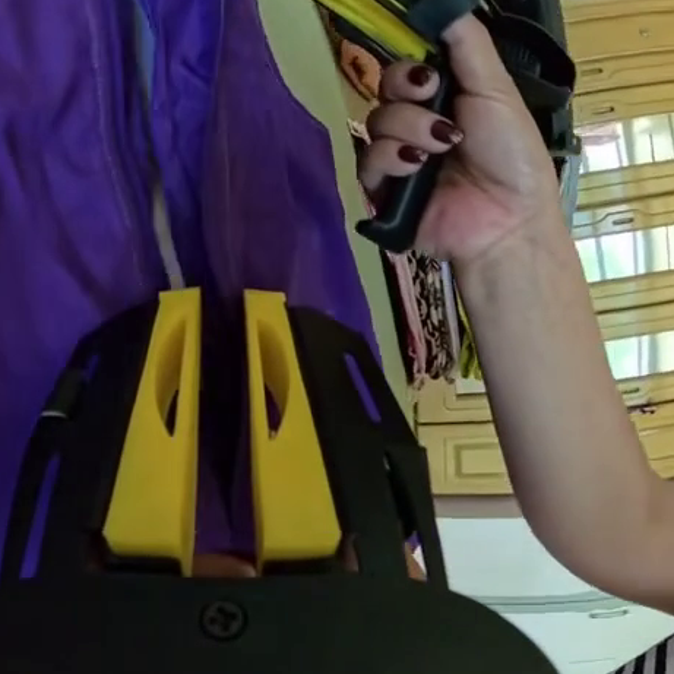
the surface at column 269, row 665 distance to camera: 2 inches
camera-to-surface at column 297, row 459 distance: 3 inches
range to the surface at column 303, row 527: 3 inches
